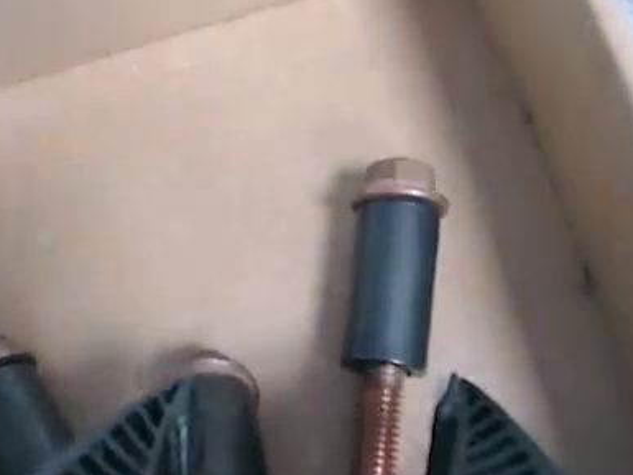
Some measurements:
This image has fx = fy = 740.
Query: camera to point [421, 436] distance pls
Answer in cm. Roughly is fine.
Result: About 17 cm.
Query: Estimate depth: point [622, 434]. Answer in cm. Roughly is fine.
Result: 16 cm from the camera.
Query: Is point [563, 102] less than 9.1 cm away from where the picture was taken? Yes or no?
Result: no
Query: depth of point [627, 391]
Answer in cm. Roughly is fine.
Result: Roughly 17 cm.
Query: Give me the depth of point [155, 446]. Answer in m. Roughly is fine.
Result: Close to 0.11 m.
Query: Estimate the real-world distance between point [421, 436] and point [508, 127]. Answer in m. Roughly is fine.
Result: It comes to 0.08 m.
